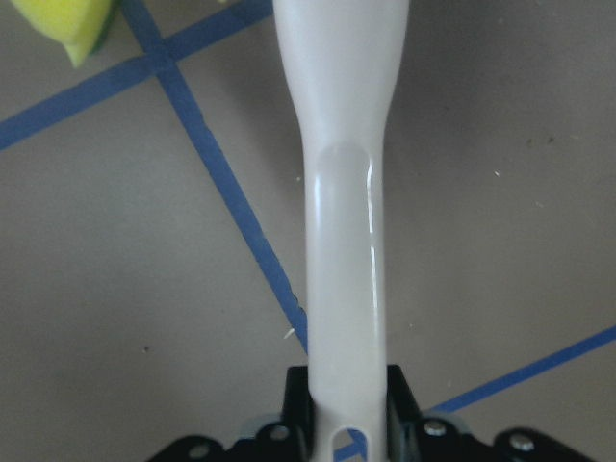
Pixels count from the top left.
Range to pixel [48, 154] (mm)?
196 millimeters.
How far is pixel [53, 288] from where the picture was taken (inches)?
8.6 inches from the camera.
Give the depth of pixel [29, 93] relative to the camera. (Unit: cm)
Depth: 18.7 centimeters.
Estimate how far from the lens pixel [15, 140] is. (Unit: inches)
7.6 inches.
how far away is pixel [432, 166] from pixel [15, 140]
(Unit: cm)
About 18.9 centimeters apart.
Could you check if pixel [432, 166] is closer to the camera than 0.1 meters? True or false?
False.
